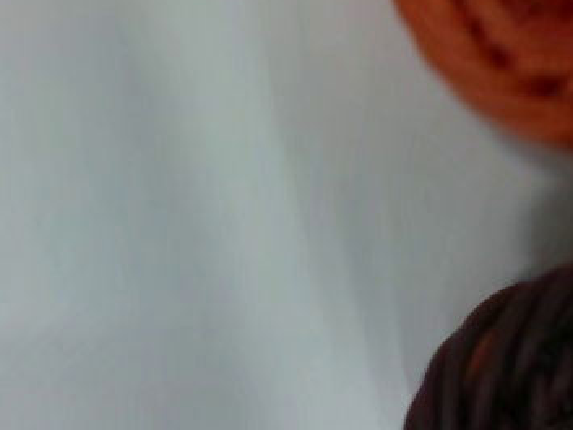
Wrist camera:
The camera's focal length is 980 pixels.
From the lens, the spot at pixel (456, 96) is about 258 mm away.
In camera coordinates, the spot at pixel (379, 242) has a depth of 257 mm.
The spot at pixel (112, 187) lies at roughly 252 mm from the camera.
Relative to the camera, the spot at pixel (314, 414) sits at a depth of 256 mm.
